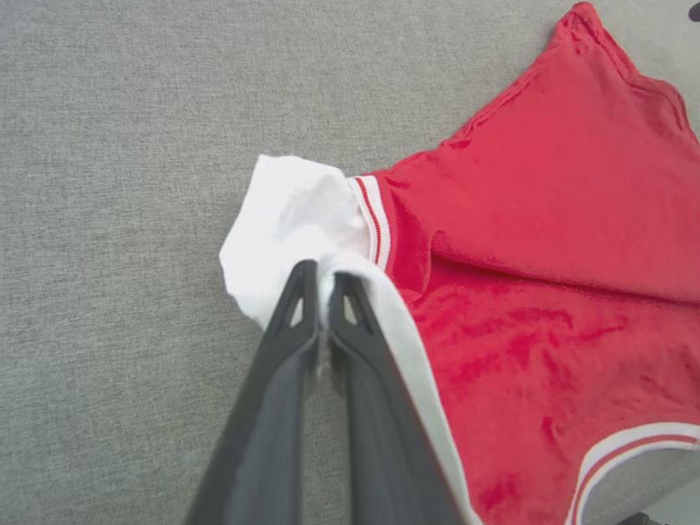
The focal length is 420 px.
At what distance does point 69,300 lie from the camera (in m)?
0.15

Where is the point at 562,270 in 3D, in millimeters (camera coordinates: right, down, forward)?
(111, 4, 230)

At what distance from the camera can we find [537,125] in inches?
10.85

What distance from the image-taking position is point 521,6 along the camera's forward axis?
0.34 meters

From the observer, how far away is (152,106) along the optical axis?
0.618 ft

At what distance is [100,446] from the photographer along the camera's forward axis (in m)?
0.14

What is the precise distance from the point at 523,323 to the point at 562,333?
2.4 centimetres

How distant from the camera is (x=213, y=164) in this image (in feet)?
0.62

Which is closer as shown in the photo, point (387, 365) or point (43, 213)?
point (387, 365)

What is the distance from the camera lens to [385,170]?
0.21 meters

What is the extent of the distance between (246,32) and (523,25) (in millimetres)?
224

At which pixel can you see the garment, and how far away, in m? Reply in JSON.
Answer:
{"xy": [569, 207], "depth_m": 0.255}

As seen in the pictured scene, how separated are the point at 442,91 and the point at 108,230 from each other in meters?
0.21

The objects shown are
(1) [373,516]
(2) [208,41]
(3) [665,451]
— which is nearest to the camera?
(1) [373,516]

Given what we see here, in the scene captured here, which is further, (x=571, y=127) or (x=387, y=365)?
(x=571, y=127)

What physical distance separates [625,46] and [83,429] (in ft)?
1.59

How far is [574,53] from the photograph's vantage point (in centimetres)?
31.4

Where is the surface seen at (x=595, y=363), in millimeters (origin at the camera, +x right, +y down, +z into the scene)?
(125, 52, 225)
